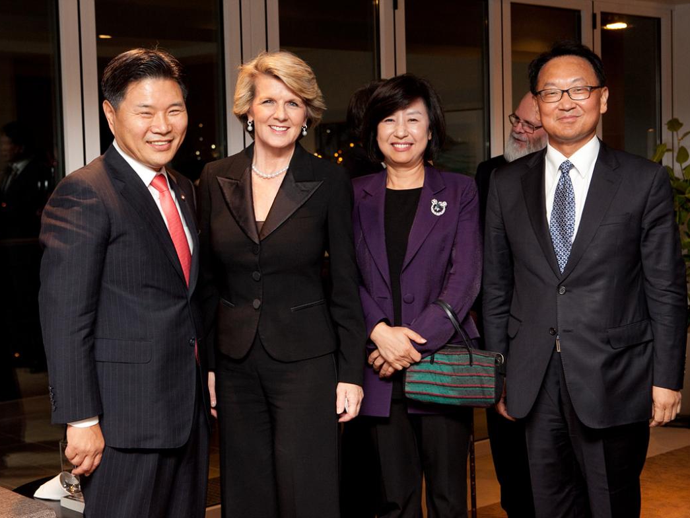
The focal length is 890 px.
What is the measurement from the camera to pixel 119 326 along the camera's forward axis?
2284 millimetres

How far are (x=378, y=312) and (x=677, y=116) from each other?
15.6ft

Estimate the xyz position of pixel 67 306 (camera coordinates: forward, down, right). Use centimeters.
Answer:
(220, 12, -69)

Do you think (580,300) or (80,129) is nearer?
(580,300)

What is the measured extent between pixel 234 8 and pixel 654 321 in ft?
9.33

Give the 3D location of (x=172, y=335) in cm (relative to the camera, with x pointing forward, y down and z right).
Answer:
(236, 20, -46)

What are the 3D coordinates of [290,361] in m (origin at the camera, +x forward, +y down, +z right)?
(2.69, 0.31, -0.16)

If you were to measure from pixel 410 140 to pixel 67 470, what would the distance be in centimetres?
174

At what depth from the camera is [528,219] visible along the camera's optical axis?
2.80 meters

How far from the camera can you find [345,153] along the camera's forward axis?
4660 mm

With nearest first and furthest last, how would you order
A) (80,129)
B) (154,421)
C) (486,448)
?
(154,421)
(80,129)
(486,448)

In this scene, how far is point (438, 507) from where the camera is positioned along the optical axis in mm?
2919

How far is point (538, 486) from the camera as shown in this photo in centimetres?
284

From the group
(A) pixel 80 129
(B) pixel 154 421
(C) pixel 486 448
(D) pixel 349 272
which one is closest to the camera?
(B) pixel 154 421

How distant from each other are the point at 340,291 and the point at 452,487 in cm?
75

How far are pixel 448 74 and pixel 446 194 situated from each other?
9.30ft

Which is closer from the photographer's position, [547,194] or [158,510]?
[158,510]

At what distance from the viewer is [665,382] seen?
2691 millimetres

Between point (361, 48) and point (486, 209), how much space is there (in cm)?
246

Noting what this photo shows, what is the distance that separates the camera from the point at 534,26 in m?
6.04

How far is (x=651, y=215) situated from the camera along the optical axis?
2.67 metres

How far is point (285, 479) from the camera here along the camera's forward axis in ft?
9.07

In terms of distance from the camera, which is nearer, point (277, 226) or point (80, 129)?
point (277, 226)
